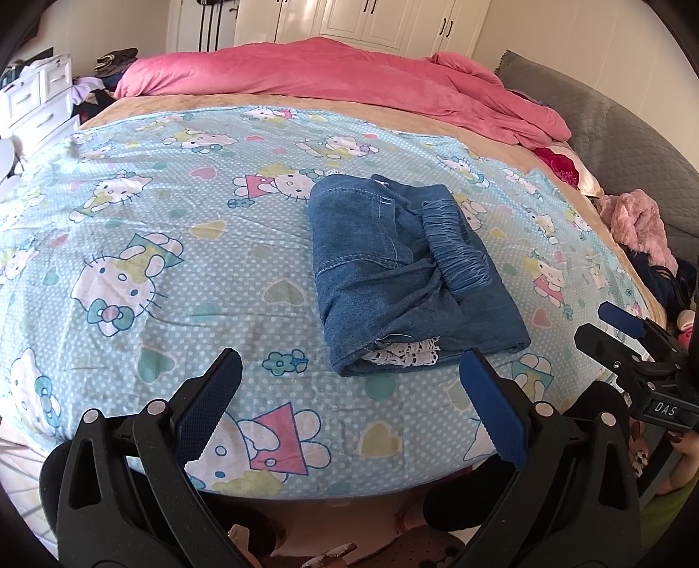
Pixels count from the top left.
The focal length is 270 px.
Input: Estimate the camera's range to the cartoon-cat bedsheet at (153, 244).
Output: 0.201m
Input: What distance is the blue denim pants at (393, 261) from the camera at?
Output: 0.180m
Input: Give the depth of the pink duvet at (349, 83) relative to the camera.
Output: 0.612m
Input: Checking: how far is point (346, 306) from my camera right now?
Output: 0.151m
